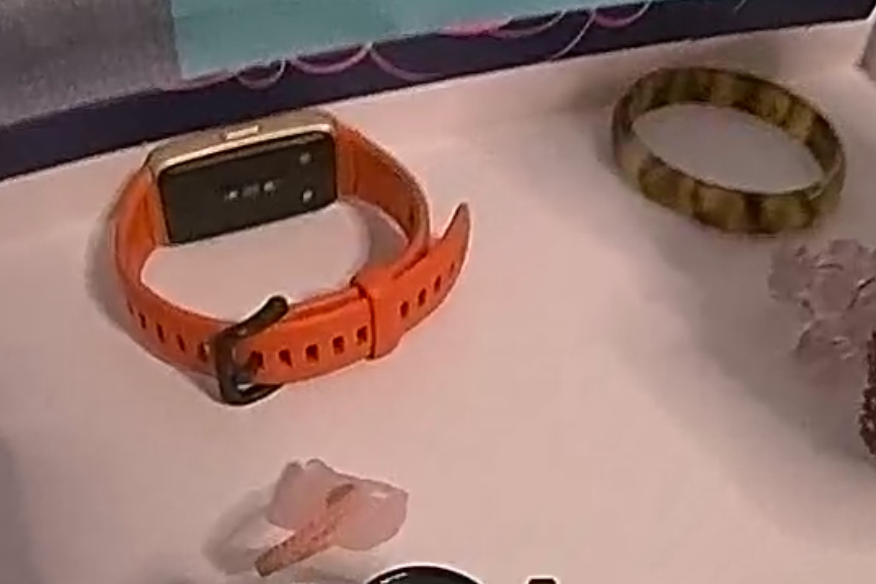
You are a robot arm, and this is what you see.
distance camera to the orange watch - 21.2 cm
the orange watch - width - 6.7 cm
